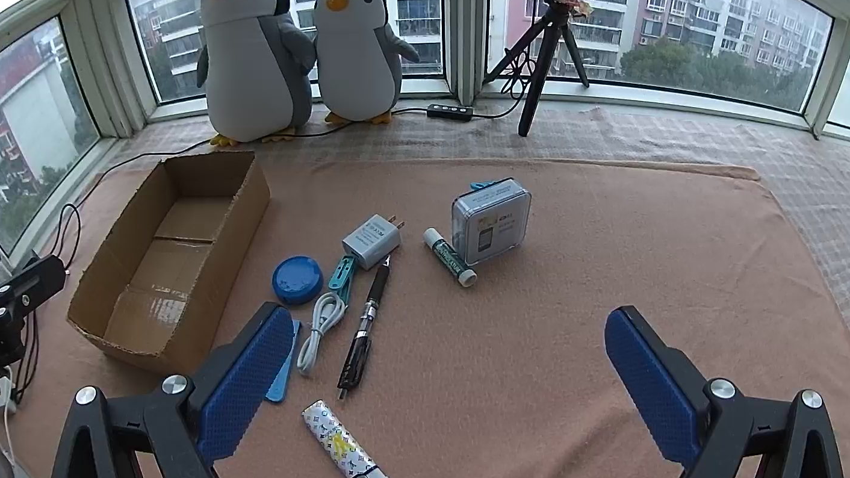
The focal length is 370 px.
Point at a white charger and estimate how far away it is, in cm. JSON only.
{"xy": [377, 238], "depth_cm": 35.0}
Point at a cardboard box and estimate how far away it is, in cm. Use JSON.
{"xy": [149, 298], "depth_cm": 30.1}
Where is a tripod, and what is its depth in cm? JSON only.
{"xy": [554, 23], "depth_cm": 46.5}
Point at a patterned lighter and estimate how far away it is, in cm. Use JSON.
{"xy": [360, 469], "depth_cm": 20.1}
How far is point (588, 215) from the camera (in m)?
0.40
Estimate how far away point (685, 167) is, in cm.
46.9
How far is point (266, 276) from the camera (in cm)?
34.0
